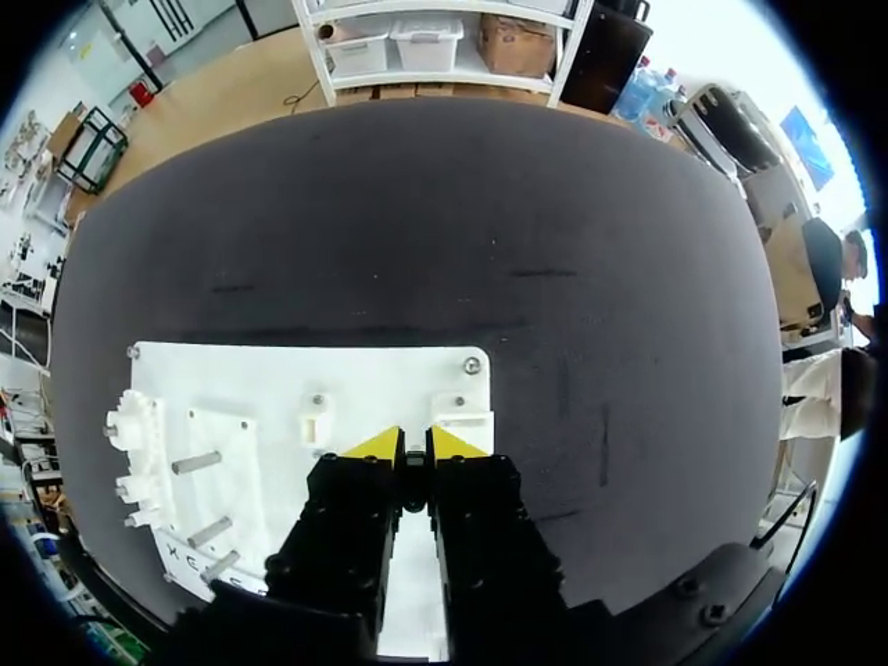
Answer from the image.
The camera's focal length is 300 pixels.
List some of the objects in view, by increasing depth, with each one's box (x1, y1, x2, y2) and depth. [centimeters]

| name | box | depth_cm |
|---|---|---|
| white plastic board | [108, 343, 494, 659] | 14.4 |
| brown cardboard box | [416, 83, 454, 97] | 100.6 |
| brown cardboard box | [379, 83, 416, 100] | 101.6 |
| brown cardboard box | [337, 87, 375, 105] | 101.9 |

